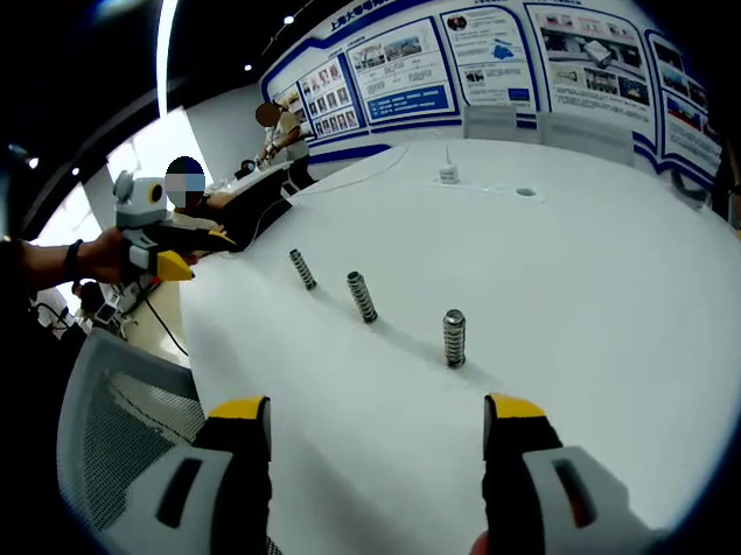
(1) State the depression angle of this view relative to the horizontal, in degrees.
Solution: 37
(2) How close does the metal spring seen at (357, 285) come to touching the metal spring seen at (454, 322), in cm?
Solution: 8.6
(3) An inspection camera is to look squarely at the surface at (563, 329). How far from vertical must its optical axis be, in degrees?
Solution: 0
